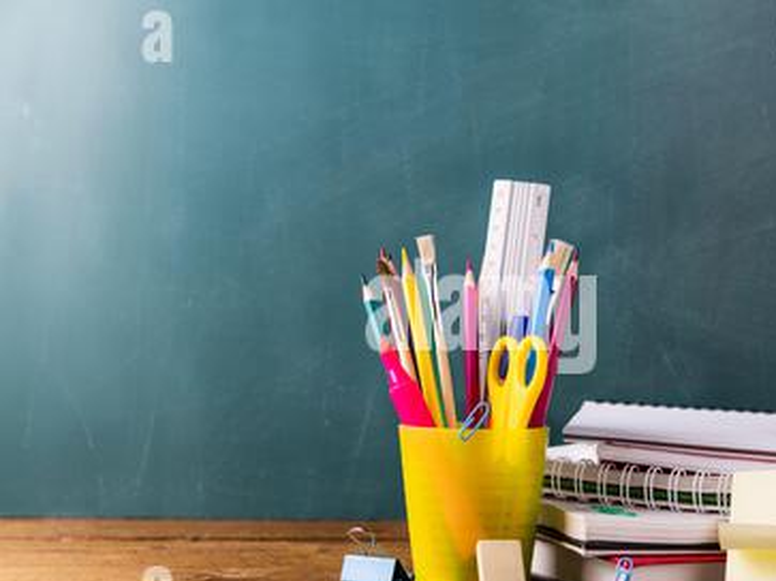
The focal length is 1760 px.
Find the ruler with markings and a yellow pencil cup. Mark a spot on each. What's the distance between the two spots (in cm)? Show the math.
Ruler with markings: at (509, 259), depth ≈ 98.4 cm
Yellow pencil cup: at (469, 500), depth ≈ 91.2 cm
Gap across the image ≈ 13.0 cm
Depth gap = 98.4 - 91.2 = 7.2 cm
Total distance = sqrt(gap across the image^2 + depth gap^2) = sqrt(13.0^2 + 7.2^2) = 14.9 cm
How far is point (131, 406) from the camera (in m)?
1.224
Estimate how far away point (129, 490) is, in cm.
122.3
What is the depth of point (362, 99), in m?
1.233
